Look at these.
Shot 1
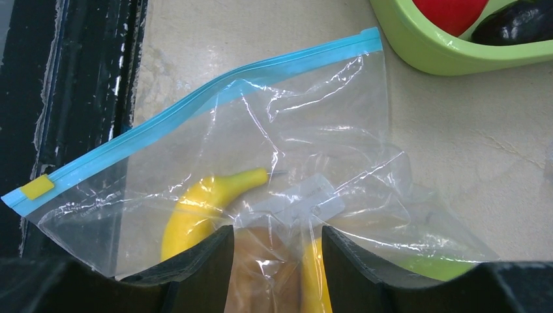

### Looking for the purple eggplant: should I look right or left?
right

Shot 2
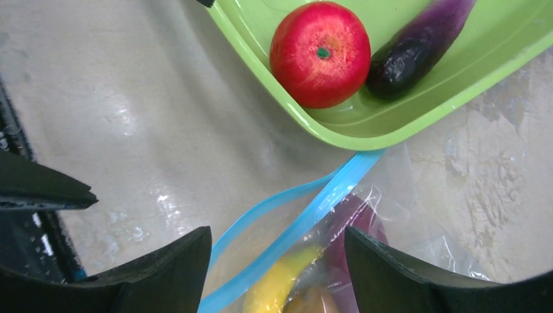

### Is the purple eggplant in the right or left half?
right

